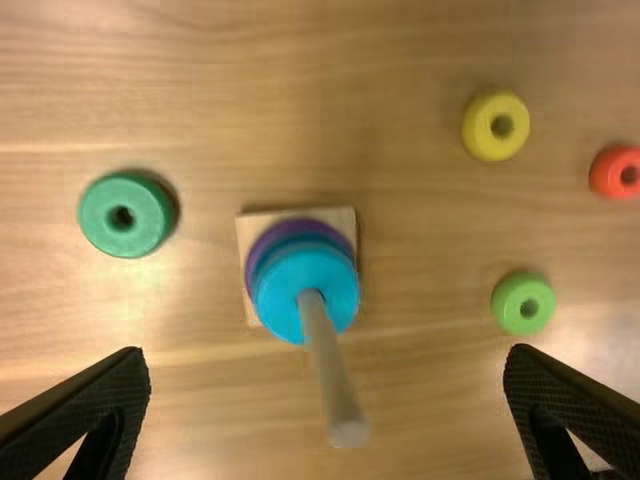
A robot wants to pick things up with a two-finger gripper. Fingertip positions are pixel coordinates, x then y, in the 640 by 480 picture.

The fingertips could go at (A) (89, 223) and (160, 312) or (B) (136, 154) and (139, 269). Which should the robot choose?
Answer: B

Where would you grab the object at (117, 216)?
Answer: [[93, 163], [166, 259]]

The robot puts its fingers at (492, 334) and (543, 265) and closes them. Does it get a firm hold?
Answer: Yes

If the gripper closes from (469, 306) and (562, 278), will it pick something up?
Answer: Yes

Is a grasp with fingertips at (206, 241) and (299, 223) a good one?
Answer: No

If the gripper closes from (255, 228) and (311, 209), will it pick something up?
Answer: No

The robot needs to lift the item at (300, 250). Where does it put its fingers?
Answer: [[284, 385], [375, 354]]

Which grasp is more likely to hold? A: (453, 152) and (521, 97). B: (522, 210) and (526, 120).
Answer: A

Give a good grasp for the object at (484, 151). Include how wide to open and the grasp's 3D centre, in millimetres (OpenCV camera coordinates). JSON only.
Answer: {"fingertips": [[485, 174], [491, 78]], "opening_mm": 70, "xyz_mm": [124, -83, 292]}

